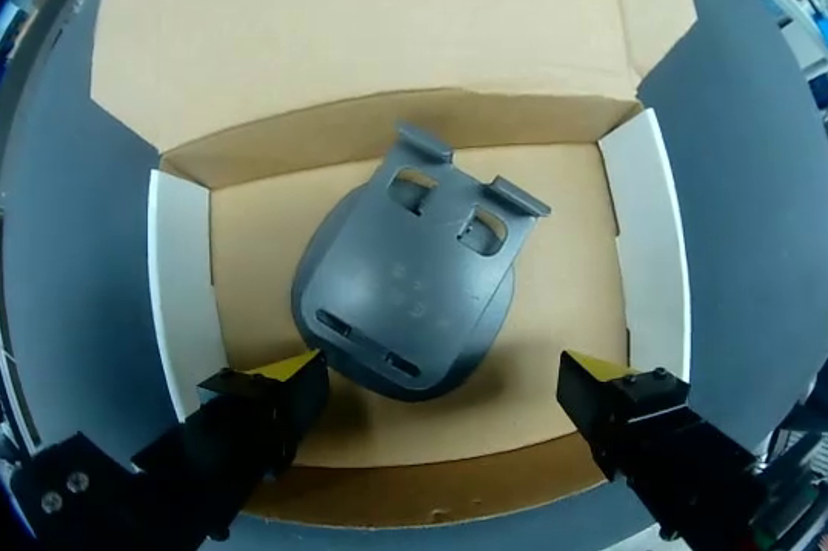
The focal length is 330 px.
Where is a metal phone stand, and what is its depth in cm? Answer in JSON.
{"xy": [405, 297], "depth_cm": 11.5}
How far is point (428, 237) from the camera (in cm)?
11.7
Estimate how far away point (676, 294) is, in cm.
10.5
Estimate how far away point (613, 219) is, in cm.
14.0
